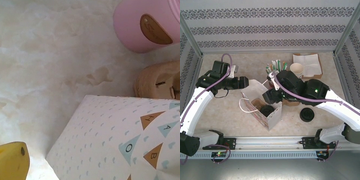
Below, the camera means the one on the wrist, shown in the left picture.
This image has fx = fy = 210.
<question>Need to align with the pink cup near <155, 20>: what's my horizontal and vertical correction? Give it in meters.</question>
<answer>right by 0.056 and up by 0.015</answer>
<question>Distance the end effector must still advance to draw level with the pink cup near <155, 20>? Give it in meters.</question>
<answer>0.216</answer>
